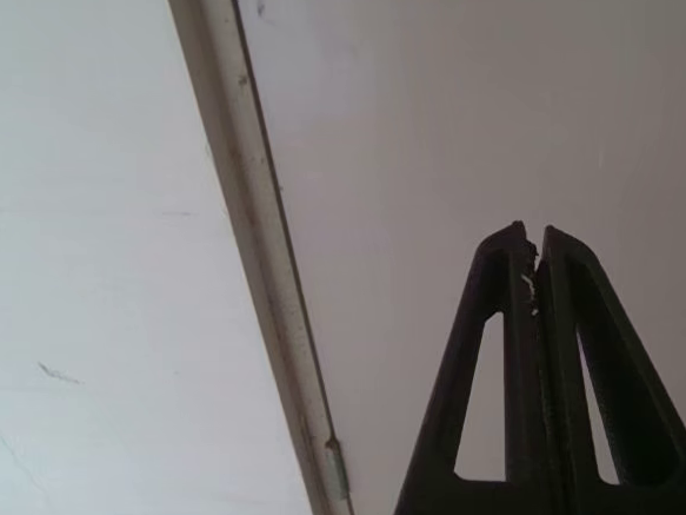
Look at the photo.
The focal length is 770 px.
how far away is point column 239, row 447 from the camera in this shot
Answer in cm. No need to be exact. -> Looks like 84 centimeters.
whether point column 478, row 19 is farther from the viewer than point column 275, row 497 -> No.
Tell me the distance from the viewpoint to point column 407, row 125. Answer in cm. No need to be exact. -> I'd say 58 centimeters.
